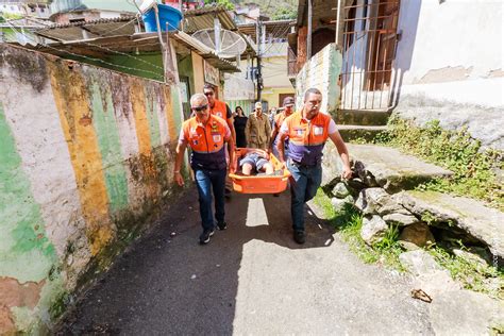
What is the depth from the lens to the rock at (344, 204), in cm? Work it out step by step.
Edge pixels: (330, 201), (354, 201)
Physical size parallel to the image plane ≈ 39.5 cm
Size in pixels = 354 − 330 = 24 px
Focal length ≈ 240 px
Depth = focal length × physical size / size in pixels = 240 × 39.5 / 24 = 395.0 cm
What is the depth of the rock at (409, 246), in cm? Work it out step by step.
Edge pixels: (398, 243), (421, 248)
Physical size parallel to the image plane ≈ 27.5 cm
Size in pixels = √((421 − 398)² + (248 − 243)²) = 24 px
Depth = focal length × physical size / size in pixels = 240 × 27.5 / 24 = 275.0 cm
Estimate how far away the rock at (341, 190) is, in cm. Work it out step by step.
Edge pixels: (331, 192), (349, 192)
Physical size parallel to the image plane ≈ 30.7 cm
Size in pixels = 349 − 331 = 18 px
Depth = focal length × physical size / size in pixels = 240 × 30.7 / 18 = 409.3 cm
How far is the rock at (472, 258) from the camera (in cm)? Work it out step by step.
Edge pixels: (451, 251), (487, 263)
Physical size parallel to the image plane ≈ 36.1 cm
Size in pixels = √((487 − 451)² + (263 − 251)²) = 38 px
Depth = focal length × physical size / size in pixels = 240 × 36.1 / 38 = 228.0 cm
